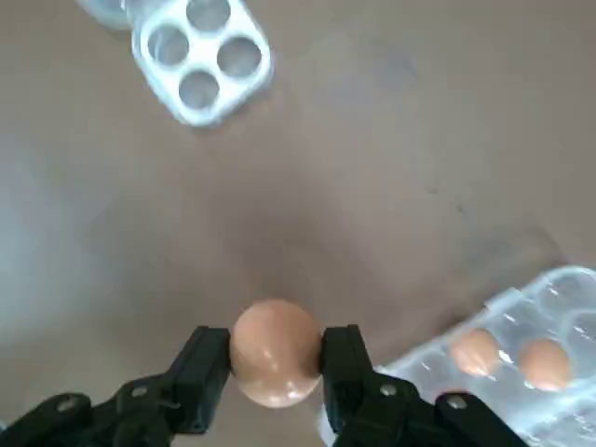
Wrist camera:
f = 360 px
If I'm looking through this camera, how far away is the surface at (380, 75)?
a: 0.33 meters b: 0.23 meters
a
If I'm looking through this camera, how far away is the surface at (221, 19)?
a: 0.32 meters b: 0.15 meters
a
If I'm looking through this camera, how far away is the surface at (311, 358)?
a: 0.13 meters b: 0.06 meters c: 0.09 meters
a
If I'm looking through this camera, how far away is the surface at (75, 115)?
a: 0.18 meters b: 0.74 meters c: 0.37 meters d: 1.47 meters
c
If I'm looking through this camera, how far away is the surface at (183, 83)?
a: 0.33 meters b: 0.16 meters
a
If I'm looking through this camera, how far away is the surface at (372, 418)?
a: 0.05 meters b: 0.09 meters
b
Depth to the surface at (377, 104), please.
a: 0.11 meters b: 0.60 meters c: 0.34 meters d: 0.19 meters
c
